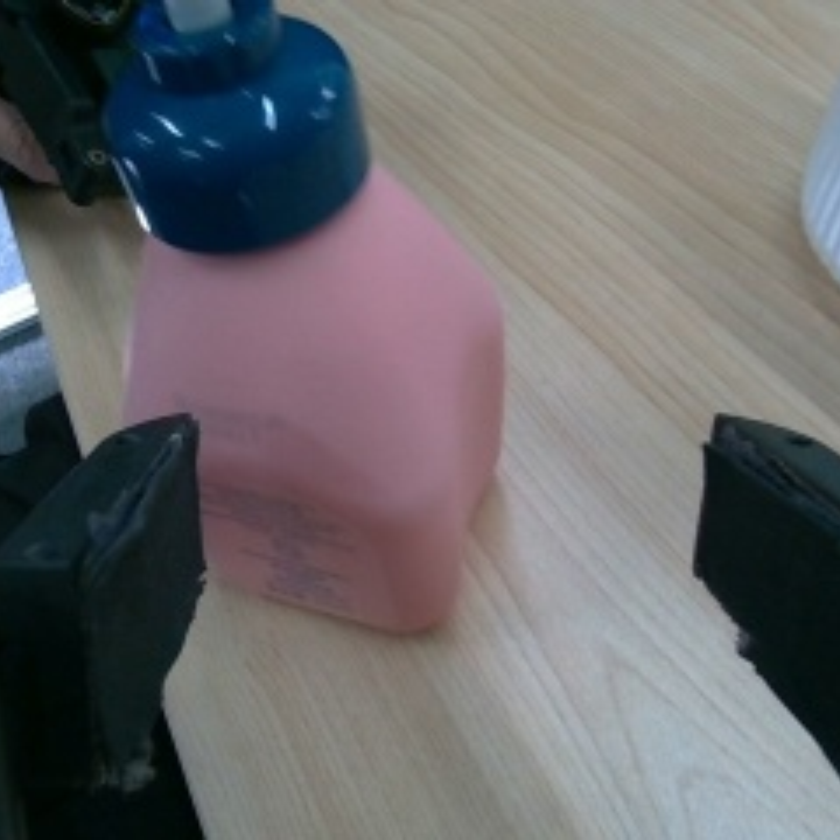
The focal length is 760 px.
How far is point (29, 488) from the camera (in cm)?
30.6
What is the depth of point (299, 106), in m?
0.10
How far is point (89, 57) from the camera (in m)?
0.25
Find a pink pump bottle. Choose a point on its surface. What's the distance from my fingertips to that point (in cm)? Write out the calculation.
Where the fingertips would meet: at (443, 463), depth ≈ 11.2 cm
Pink pump bottle: at (320, 316), depth ≈ 11.9 cm
Ahead = object depth - fingertip depth = 11.9 - 11.2 = 0.7 cm
Right of the fingertips ≈ -1.9 cm
Down from the fingertips ≈ -2.3 cm
Distance = √(ahead² + right² + down²) = √(0.7² + (-1.9)² + (-2.3)²) = 3.1 cm
